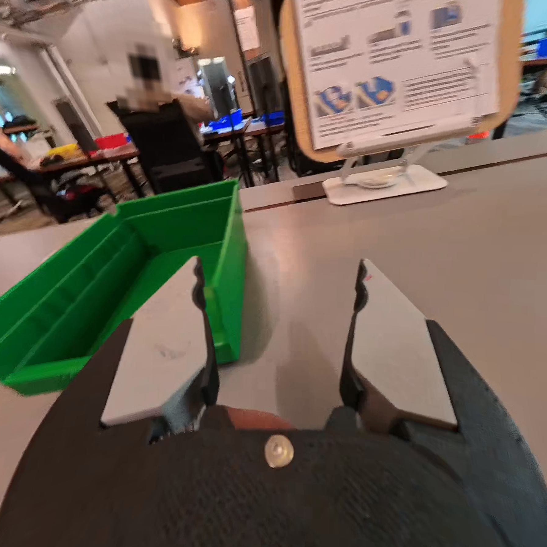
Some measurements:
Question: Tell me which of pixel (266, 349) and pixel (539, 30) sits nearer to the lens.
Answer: pixel (266, 349)

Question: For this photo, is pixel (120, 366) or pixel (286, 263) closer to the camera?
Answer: pixel (120, 366)

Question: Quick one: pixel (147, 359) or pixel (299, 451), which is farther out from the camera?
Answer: pixel (147, 359)

